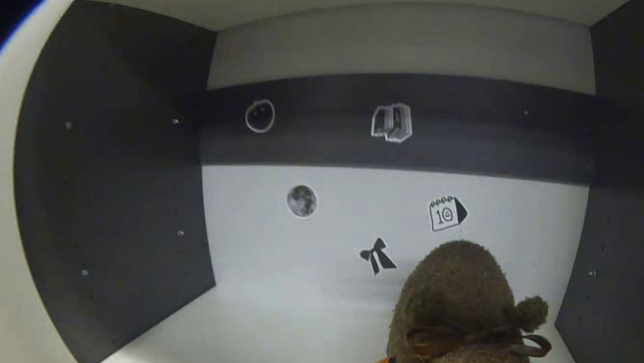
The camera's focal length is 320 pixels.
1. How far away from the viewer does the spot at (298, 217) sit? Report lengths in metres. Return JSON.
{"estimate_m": 0.384}
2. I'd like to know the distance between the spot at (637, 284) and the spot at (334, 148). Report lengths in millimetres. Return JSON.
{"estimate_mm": 343}
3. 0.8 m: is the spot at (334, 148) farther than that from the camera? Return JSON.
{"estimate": false}
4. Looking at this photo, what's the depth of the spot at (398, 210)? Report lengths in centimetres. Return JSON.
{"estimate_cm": 33.7}
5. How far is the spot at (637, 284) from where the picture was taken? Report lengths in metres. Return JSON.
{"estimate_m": 0.127}
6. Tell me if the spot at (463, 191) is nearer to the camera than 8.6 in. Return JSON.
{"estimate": false}
